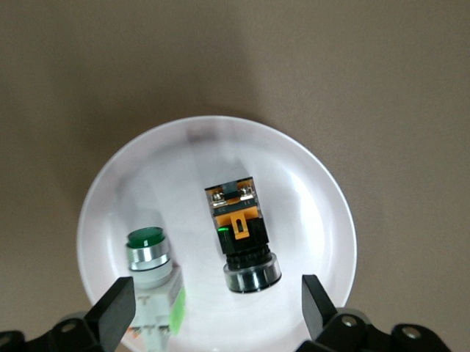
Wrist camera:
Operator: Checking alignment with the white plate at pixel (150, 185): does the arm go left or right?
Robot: left
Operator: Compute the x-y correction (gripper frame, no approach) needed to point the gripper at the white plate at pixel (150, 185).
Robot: left: 4.6 cm, up: 5.1 cm
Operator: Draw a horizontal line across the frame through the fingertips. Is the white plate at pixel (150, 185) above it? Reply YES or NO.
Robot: YES
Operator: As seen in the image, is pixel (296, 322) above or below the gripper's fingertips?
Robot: below
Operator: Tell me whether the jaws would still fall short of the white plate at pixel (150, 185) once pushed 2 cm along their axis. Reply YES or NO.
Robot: YES
